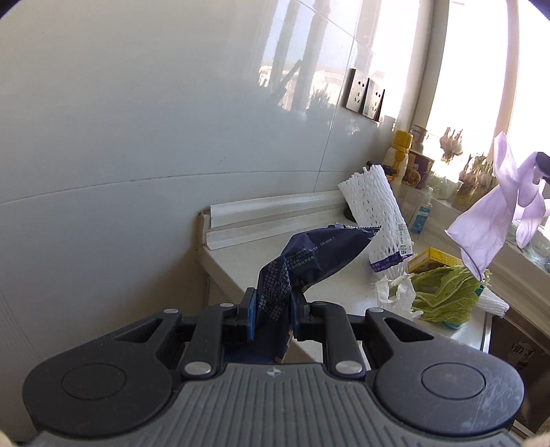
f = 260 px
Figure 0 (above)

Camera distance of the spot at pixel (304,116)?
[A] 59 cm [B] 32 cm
[B]
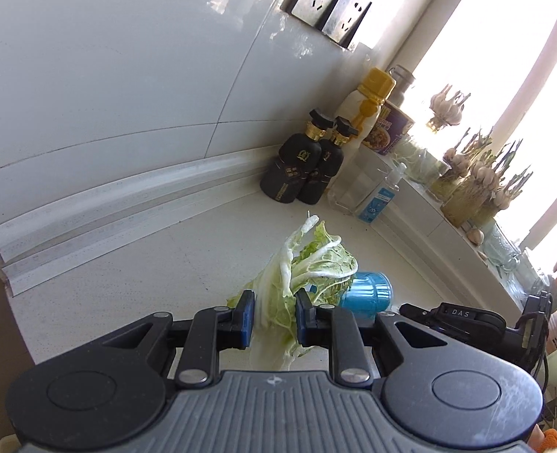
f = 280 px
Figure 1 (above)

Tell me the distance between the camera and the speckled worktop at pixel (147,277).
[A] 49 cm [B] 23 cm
[B]
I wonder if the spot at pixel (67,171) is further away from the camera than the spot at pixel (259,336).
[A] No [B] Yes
[B]
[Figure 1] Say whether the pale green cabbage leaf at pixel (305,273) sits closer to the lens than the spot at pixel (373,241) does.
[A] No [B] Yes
[B]
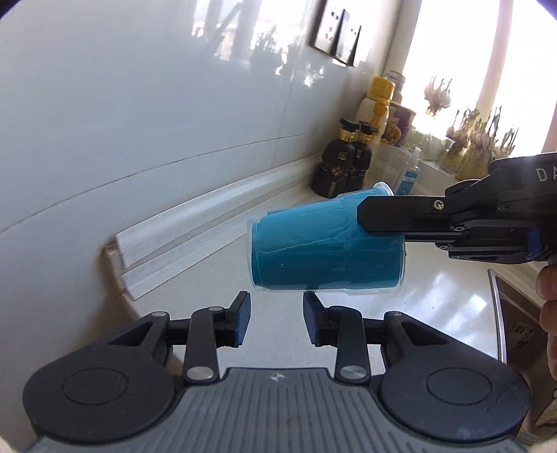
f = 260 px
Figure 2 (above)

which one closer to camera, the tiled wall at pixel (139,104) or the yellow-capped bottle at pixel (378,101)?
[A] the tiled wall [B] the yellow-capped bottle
[A]
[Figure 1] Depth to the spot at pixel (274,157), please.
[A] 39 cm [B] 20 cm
[A]
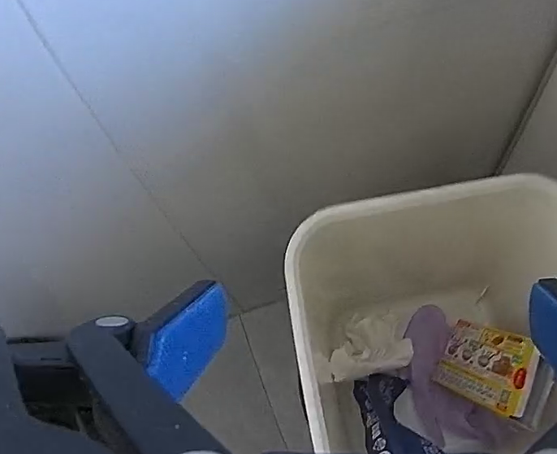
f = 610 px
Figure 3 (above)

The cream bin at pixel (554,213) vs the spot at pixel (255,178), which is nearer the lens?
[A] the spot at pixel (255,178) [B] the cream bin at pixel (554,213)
[B]
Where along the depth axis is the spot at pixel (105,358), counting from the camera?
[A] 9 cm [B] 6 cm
[A]
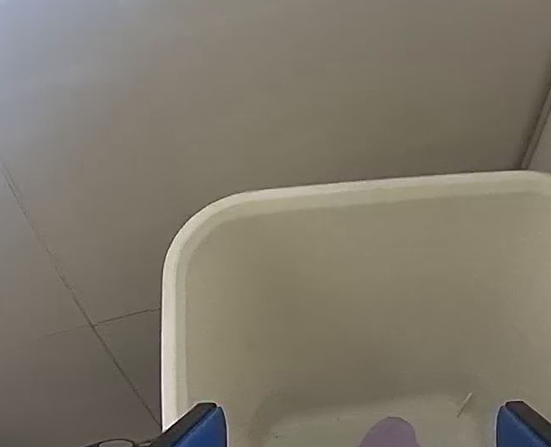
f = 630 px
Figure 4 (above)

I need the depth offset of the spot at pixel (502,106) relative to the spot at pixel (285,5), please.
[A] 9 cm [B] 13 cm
[A]
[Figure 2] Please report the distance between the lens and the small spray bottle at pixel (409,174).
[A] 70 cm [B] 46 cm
[B]
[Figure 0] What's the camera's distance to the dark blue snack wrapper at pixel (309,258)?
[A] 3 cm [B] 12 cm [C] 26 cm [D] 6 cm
[B]
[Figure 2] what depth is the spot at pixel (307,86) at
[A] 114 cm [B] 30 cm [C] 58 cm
[B]
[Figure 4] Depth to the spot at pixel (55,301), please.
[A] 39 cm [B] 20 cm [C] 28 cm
[A]
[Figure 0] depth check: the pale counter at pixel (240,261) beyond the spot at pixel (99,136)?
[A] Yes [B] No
[A]
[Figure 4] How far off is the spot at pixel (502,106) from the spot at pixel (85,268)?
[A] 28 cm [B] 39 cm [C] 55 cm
[A]
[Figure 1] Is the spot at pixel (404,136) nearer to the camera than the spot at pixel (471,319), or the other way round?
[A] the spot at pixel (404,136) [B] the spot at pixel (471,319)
[B]
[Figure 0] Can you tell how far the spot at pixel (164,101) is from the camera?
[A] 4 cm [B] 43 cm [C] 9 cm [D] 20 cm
[D]
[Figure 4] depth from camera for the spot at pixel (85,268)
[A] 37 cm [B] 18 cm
[A]
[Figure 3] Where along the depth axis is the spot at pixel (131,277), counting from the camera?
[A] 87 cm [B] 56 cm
[B]
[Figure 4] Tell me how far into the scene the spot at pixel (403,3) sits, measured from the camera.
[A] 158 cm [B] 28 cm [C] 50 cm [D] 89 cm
[B]
